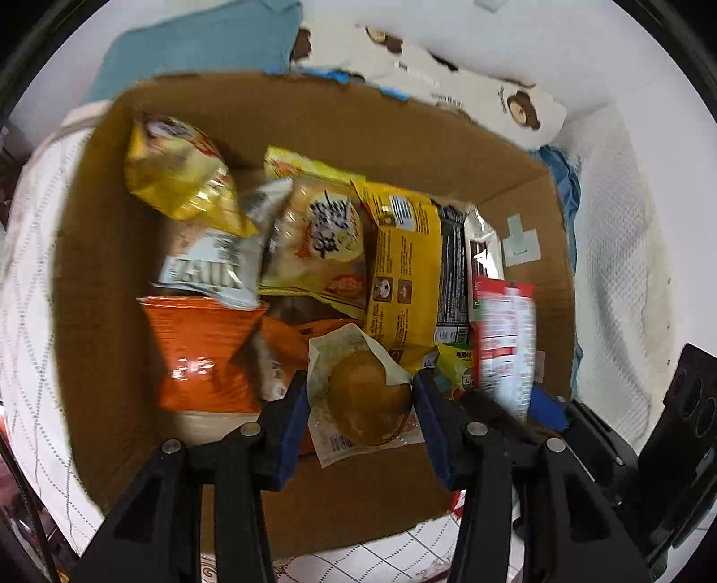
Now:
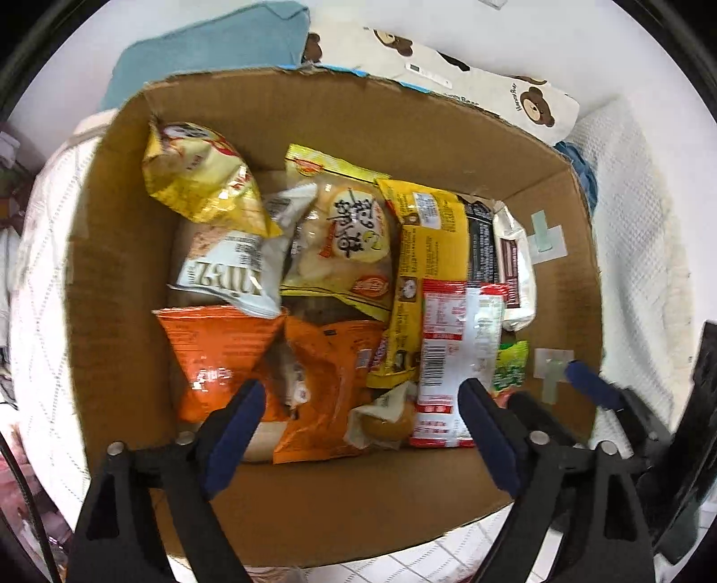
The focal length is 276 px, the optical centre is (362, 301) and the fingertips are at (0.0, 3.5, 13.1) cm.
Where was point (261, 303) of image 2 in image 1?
[240, 296]
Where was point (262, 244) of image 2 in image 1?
[240, 240]
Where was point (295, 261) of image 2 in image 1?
[273, 261]
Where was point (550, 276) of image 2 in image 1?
[523, 278]
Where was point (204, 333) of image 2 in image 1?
[185, 322]
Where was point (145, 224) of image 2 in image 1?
[128, 220]
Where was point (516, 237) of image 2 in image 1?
[487, 239]
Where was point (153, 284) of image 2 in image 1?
[136, 280]
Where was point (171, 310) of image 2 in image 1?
[155, 298]
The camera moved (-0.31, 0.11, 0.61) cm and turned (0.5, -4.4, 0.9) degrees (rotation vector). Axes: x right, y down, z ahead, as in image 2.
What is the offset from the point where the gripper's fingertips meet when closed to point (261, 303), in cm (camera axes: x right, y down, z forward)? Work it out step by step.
In image 1: (240, 296)
Lens distortion: small
With the camera's turn undone = (240, 296) rotated by (-0.5, 4.4, -0.9) degrees = (265, 300)
Parallax in x = 265 - 261 = 4 px, too small to triangulate
Depth ≈ 15.0 cm
Right of the camera ≈ -5.7 cm
Down from the camera ≈ 0.1 cm
From the fingertips = (right, down, depth) - fingertips = (-5.7, 0.1, 15.0) - (0.0, 3.5, 13.1) = (-5.7, -3.4, 1.9) cm
Would closing now pinch that exact spot? no
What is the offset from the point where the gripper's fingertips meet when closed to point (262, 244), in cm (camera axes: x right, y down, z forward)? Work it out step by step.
In image 1: (240, 240)
Lens distortion: small
With the camera's turn undone = (240, 240) rotated by (-0.5, 4.4, -0.9) degrees = (264, 246)
Parallax in x = 264 - 262 = 2 px, too small to triangulate
Depth ≈ 15.6 cm
Right of the camera ≈ -6.0 cm
Down from the camera ≈ -3.4 cm
From the fingertips = (right, down, depth) - fingertips = (-6.0, -3.4, 15.6) - (0.0, 3.5, 13.1) = (-6.0, -6.9, 2.5) cm
Would closing now pinch that exact spot? no
